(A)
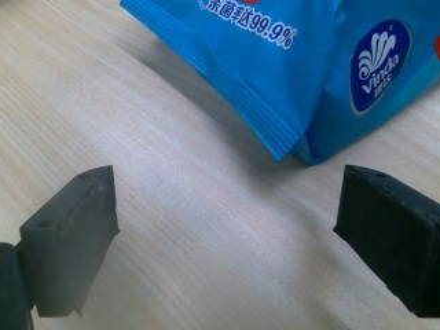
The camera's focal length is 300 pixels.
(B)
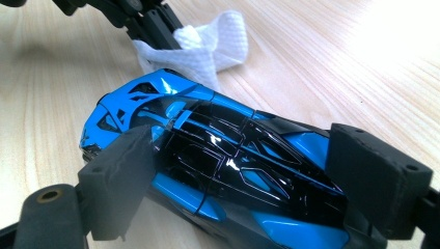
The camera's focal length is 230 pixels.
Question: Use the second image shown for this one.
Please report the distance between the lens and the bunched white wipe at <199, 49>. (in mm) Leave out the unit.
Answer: 133

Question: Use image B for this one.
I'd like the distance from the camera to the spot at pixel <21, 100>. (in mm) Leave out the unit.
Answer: 158

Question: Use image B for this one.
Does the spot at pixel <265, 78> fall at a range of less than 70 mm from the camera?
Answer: No.

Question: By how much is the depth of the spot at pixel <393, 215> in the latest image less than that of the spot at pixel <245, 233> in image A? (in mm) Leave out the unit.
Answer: 61

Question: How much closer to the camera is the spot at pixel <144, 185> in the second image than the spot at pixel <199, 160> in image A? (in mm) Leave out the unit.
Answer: 50

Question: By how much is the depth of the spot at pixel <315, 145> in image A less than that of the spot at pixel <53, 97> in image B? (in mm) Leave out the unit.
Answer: 43

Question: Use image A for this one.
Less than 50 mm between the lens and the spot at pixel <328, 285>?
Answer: No.

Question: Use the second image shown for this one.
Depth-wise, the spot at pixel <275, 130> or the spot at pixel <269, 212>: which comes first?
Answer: spot at pixel <269, 212>

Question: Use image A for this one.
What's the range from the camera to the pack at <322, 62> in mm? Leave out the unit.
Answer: 92

